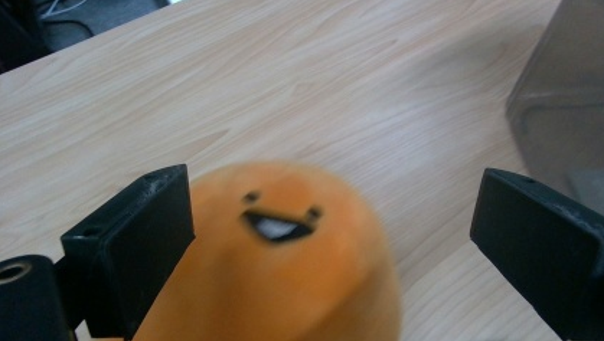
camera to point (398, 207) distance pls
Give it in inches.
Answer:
Roughly 8.5 inches from the viewpoint.
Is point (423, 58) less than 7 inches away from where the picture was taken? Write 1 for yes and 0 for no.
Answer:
0
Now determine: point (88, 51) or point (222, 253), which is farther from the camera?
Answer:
Point (88, 51) is farther.
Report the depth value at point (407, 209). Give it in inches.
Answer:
I'd estimate 8.4 inches.
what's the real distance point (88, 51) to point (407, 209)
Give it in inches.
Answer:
13.8 inches
